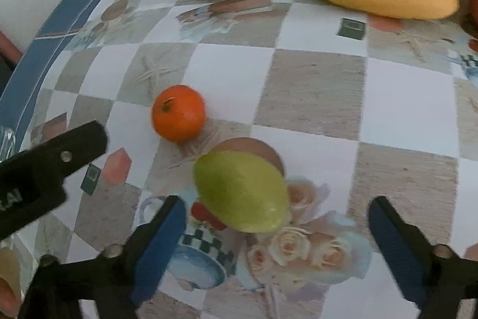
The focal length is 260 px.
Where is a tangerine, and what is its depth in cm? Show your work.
Position in the image: (177, 113)
Edge pixels: (166, 140), (192, 88)
Span in pixels = √((192 − 166)² + (140 − 88)²) = 58 px
Real span ≈ 3.6 cm
Depth = focal length × real span ÷ span in pixels = 260 × 3.6 ÷ 58 = 16.1 cm
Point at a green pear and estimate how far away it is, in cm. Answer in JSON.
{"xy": [241, 191], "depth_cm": 11.5}
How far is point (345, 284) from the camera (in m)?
0.118
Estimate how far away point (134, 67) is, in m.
0.207
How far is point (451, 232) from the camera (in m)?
0.115
